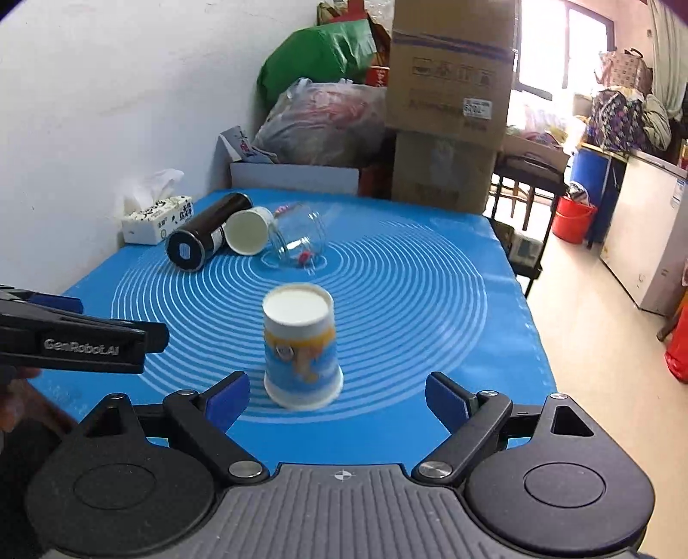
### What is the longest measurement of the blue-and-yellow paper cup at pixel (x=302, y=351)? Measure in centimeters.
I'd guess 10.4cm.

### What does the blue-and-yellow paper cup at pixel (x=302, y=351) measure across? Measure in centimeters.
5.4cm

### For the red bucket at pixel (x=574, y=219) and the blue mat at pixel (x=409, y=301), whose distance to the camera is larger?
Probably the red bucket.

